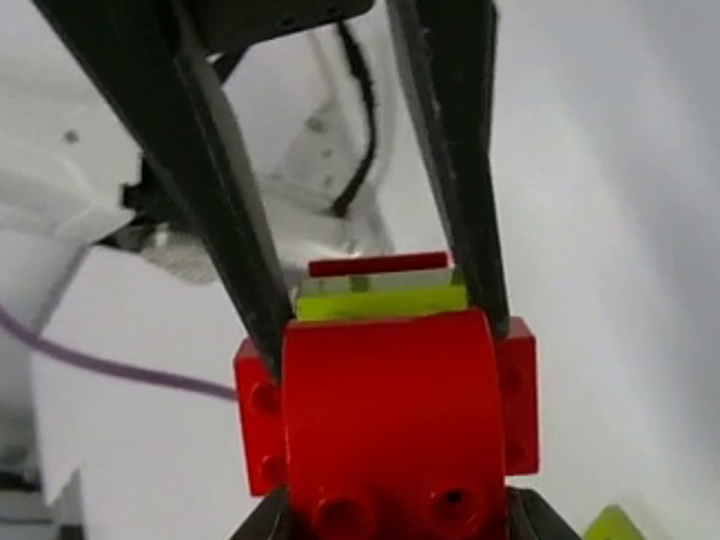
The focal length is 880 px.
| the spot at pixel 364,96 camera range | 0.580 m |
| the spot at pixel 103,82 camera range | 0.143 m |
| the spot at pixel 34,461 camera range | 1.378 m |
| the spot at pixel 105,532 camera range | 0.848 m |
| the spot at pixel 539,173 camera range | 0.469 m |
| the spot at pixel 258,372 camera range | 0.173 m |
